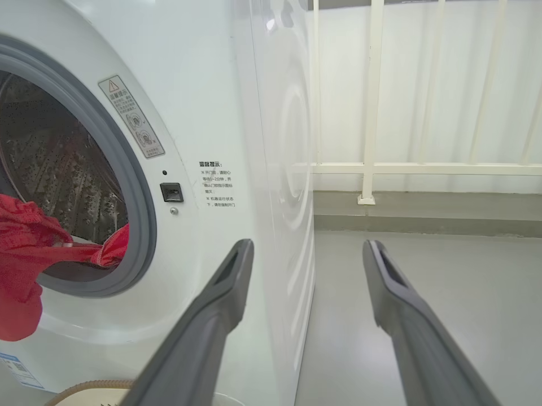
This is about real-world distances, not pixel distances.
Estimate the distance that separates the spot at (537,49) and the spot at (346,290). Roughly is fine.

100 cm.

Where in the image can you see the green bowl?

I'd need a view that shows the green bowl, and this one doesn't.

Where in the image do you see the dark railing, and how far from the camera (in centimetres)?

I don't see any dark railing in this image.

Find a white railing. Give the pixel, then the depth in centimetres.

(446,168), 95 cm

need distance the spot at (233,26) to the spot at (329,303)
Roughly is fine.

68 cm.

